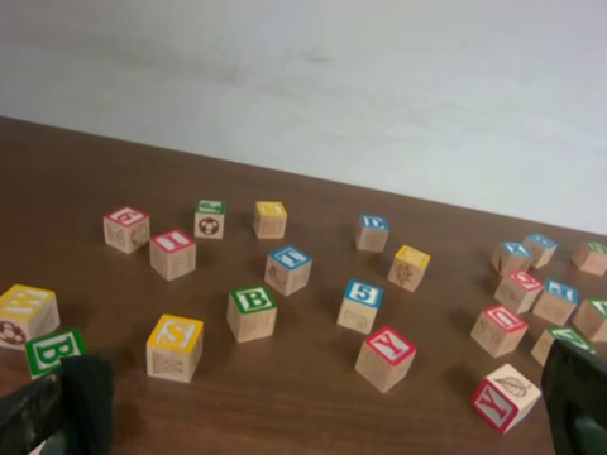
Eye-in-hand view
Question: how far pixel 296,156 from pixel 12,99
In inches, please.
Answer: 17.0 inches

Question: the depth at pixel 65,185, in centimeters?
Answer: 48.6 centimeters

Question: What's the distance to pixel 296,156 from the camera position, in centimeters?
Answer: 61.6 centimeters

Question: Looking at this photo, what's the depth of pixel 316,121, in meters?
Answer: 0.587 meters

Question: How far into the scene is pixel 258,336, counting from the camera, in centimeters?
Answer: 32.9 centimeters

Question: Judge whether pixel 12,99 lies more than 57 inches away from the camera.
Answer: nope

